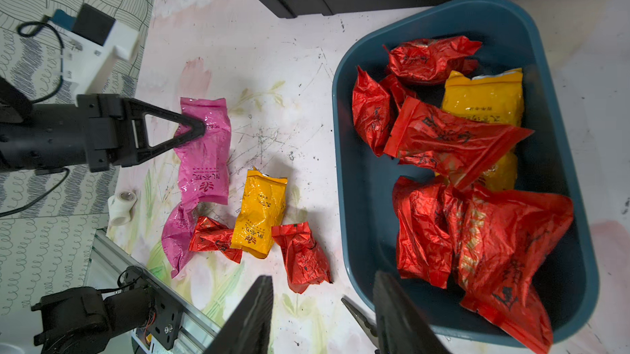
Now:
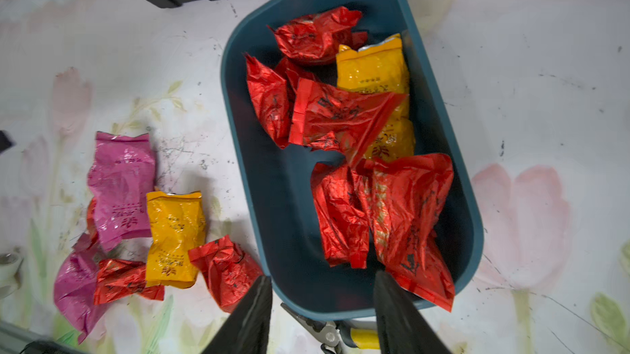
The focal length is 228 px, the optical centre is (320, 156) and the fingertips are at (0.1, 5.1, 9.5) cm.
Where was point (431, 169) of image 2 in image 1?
[545, 208]
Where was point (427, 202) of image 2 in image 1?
[539, 240]
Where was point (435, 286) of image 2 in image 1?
[532, 327]
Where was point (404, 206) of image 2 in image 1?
[504, 239]
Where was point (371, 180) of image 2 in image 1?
[467, 205]
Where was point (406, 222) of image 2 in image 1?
[503, 255]
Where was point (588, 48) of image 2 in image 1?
out of view
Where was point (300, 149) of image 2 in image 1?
[386, 160]
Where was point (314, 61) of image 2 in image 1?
[421, 82]
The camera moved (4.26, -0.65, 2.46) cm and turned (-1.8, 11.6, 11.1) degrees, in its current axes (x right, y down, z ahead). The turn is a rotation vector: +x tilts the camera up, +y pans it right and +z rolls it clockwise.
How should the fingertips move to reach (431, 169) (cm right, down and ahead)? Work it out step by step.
Match in image 1: (545, 208)
Lens distortion: small
Corrected for the turn = (545, 208) rotated by (1.8, -11.6, -11.1) degrees = (472, 160)
Shift in x = 472 − 431 = 41 px
Pixels from centre = 472 − 320 = 152 px
Depth = (focal length × move right − pixels from centre × move ahead) ÷ shift = (228 × 4.26 − 152 × 2.46) ÷ 41 = (971.28 − 373.92) ÷ 41 = 597.36 ÷ 41 = 14.6 cm
Right of the camera = (x − centre x) × depth ÷ focal length = (431 − 320) × 14.6 ÷ 228 = 7.1 cm
Down from the camera = (y − centre y) × depth ÷ focal length = (169 − 156) × 14.6 ÷ 228 = 0.8 cm
From the fingertips = (right, down, depth) − fingertips = (7.1, 0.8, 14.6) − (0.1, 5.1, 9.5) = (7.0, -4.3, 5.1) cm
Between the fingers? no
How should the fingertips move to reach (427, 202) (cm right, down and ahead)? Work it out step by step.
Match in image 1: (539, 240)
Lens distortion: small
Corrected for the turn = (539, 240) rotated by (1.8, -11.6, -11.1) degrees = (472, 187)
Shift in x = 472 − 427 = 45 px
Pixels from centre = 472 − 320 = 152 px
Depth = (focal length × move right − pixels from centre × move ahead) ÷ shift = (228 × 4.26 − 152 × 2.46) ÷ 45 = (971.28 − 373.92) ÷ 45 = 597.36 ÷ 45 = 13.3 cm
Right of the camera ≈ 6.3 cm
Down from the camera ≈ 2.5 cm
From the fingertips = (right, down, depth) − fingertips = (6.3, 2.5, 13.3) − (0.1, 5.1, 9.5) = (6.2, -2.6, 3.8) cm
Between the fingers? no
